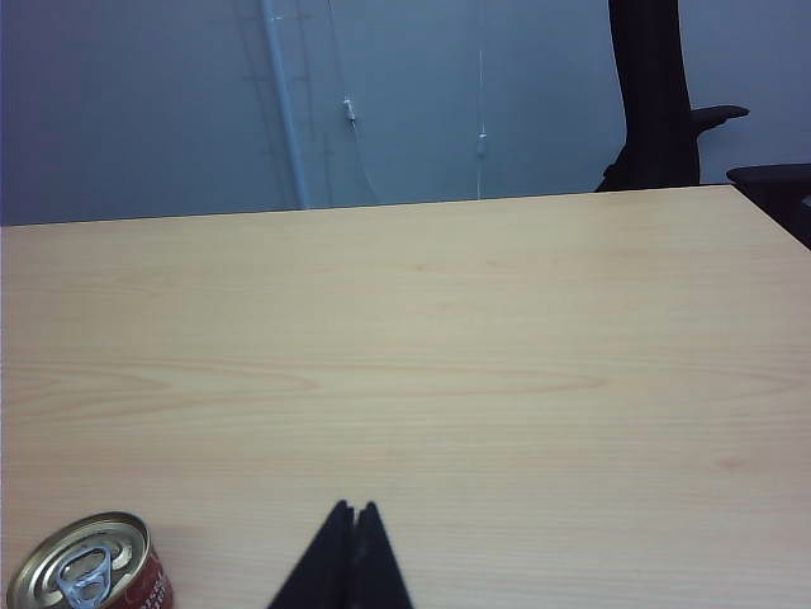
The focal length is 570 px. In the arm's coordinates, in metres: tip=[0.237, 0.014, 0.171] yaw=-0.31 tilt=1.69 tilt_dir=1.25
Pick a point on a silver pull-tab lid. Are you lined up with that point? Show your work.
Silver pull-tab lid: pixel (80, 575)
Spot straight below the gripper: below the image
Gap right in the image ~ -0.138 m
Gap up in the image ~ 0.094 m
Image right, in the arm's axes = (cos(yaw), sin(yaw)) = (cos(-0.31), sin(-0.31)) = (0.952, -0.305)
Image up, in the arm's axes = (-sin(yaw), cos(yaw)) = (0.305, 0.952)
Move = gap right * image right + gap up * image up = -0.138 * (0.952, -0.305) + 0.094 * (0.305, 0.952) = (-0.103, 0.132) m
Goal = tip + move = (0.237, 0.014) + (-0.103, 0.132) = (0.134, 0.146) m
Distance to move = sqrt((-0.103)**2 + 0.132**2) = 0.167 m
Lined up (within 0.02 m)? 0.167 >= 0.02, so no
